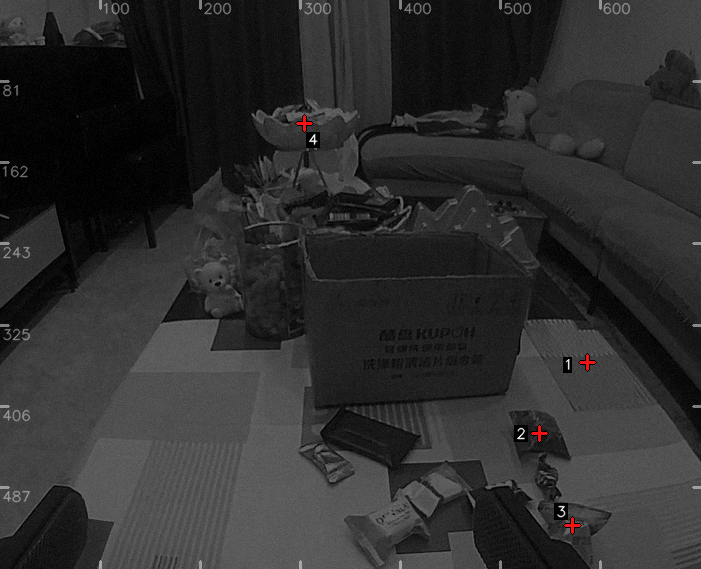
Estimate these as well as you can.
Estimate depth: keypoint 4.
I'd estimate 76.3 centimetres.
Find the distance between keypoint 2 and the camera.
43.0 centimetres, roughly.
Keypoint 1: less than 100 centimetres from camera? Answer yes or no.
Yes.
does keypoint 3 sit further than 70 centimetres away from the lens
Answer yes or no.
No.
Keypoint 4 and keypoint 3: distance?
Estimated: 68.9 centimetres.
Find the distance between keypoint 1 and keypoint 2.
Straight line: 22.8 centimetres.
